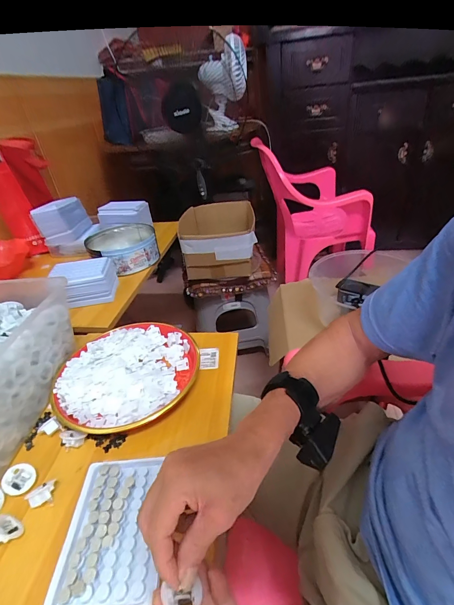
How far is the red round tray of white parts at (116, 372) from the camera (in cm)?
49.2
